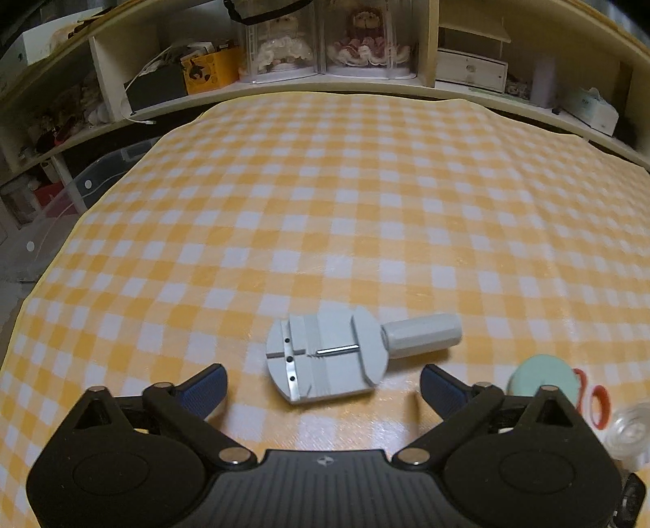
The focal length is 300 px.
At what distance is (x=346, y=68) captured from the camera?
18.25 inches

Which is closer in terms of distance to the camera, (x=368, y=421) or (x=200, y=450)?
(x=200, y=450)

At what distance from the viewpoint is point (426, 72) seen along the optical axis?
1.284 feet

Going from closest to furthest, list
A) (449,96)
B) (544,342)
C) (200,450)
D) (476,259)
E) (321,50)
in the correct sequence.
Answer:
(200,450), (544,342), (476,259), (449,96), (321,50)

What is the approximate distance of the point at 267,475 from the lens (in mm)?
55

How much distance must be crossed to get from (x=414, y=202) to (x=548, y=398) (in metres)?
0.22

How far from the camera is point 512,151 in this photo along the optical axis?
1.048 feet

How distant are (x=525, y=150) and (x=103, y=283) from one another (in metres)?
0.53

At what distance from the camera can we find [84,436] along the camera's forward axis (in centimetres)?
5.3

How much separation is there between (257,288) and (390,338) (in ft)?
0.32

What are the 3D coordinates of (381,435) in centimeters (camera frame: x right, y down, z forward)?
(3.1, 7.5, 14.9)

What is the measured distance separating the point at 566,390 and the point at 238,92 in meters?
0.63

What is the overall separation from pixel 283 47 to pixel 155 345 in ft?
1.94

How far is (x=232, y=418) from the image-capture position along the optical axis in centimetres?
15.4

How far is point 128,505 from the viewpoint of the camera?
0.123 feet

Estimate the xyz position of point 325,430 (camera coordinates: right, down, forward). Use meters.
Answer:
(0.001, 0.072, 0.151)

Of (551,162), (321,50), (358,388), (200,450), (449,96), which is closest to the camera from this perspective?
(200,450)

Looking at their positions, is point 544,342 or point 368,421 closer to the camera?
point 368,421

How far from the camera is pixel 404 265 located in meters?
0.22

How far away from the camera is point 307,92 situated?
0.43 metres

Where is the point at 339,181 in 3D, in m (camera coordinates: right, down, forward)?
(0.014, -0.109, 0.274)

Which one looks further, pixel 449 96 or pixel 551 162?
pixel 449 96

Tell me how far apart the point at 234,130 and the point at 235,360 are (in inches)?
12.87
